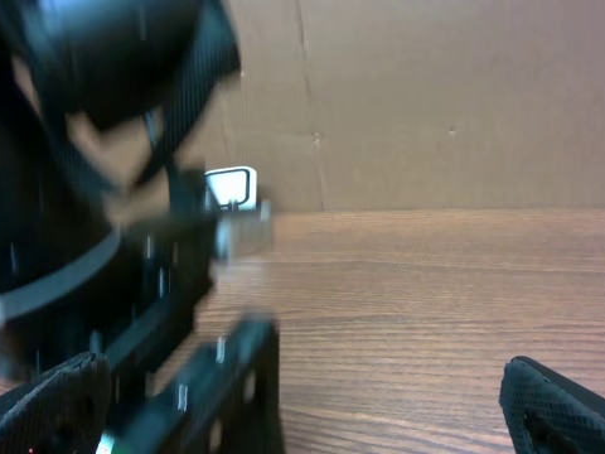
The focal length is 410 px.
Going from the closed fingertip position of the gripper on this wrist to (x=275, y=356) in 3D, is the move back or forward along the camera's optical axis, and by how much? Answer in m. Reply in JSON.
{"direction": "forward", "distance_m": 0.084}

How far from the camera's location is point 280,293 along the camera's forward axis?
461 millimetres

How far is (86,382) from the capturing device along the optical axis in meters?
0.087

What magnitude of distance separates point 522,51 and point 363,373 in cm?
42.5

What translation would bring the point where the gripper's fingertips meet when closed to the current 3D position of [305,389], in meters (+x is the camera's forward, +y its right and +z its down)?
(0.236, 0.002, 0.097)

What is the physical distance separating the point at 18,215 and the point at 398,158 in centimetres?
52.1

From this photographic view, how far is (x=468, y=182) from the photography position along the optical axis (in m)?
0.574

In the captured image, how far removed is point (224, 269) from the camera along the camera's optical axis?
1.738 feet

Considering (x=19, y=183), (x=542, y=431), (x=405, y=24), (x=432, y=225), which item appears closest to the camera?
(x=542, y=431)

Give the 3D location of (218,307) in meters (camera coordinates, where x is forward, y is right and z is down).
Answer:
(0.454, -0.092, 0.088)

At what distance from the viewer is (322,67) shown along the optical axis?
56.0 centimetres

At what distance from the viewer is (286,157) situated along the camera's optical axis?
634 millimetres

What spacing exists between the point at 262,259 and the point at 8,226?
0.418 m

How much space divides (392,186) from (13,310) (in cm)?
53.3

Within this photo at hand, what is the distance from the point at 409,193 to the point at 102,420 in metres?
0.558

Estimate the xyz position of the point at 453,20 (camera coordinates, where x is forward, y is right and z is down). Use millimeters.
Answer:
(493, 185, -252)

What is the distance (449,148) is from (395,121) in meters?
0.083

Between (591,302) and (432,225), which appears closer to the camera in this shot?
(591,302)

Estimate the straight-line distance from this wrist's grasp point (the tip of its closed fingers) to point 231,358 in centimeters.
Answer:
6.6

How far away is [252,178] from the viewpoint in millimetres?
586

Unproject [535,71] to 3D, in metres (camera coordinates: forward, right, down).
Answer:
(0.492, 0.285, -0.191)

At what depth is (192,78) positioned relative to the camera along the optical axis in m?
0.138

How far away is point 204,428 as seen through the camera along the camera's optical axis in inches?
5.31

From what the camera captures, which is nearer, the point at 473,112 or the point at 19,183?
the point at 19,183

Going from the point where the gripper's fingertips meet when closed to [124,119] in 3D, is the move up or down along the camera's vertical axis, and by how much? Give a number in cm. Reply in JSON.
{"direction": "up", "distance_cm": 7.0}

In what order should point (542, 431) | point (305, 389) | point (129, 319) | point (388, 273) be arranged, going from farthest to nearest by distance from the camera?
point (388, 273) > point (305, 389) > point (129, 319) > point (542, 431)

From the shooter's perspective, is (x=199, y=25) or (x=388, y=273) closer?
(x=199, y=25)
